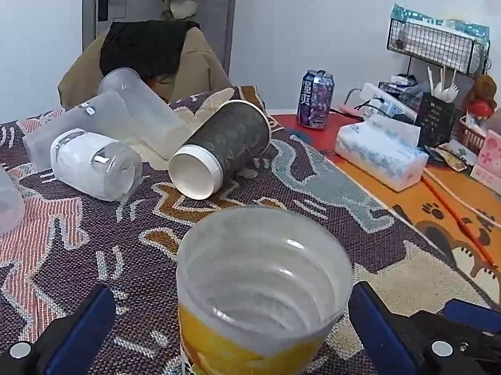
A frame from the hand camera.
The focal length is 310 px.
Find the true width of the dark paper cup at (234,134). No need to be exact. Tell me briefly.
Close to 7 cm.
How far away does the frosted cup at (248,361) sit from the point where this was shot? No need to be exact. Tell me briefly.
It's roughly 10 cm from the lens.
